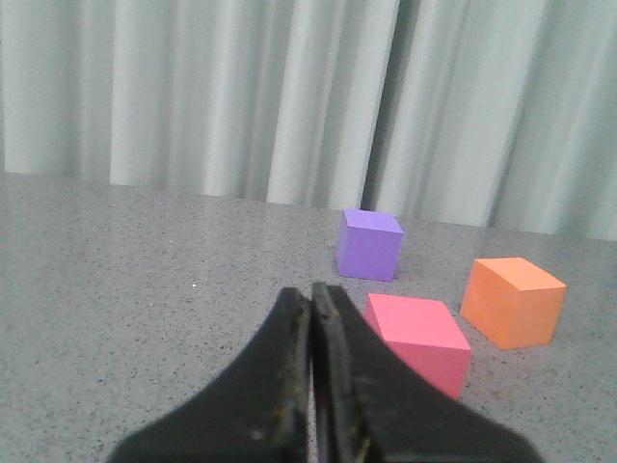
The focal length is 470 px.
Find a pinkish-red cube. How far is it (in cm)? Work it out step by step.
Position in the image: (419, 340)
Endpoints: (385, 294), (466, 374)
Apparent span = sqrt((466 - 385)^2 + (374 - 294)^2) = 114 px
Physical span ≈ 7.8 cm
Depth = focal length * physical span / apparent span = 470 * 7.8 / 114 = 32.2 cm
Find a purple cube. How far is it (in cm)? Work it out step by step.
Position in the image: (368, 244)
Endpoints: (364, 278), (374, 211)
Apparent span = sqrt((374 - 364)^2 + (278 - 211)^2) = 68 px
Physical span ≈ 7.8 cm
Depth = focal length * physical span / apparent span = 470 * 7.8 / 68 = 53.9 cm
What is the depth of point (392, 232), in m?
0.506
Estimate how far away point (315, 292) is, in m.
0.118
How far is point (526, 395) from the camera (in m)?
0.372
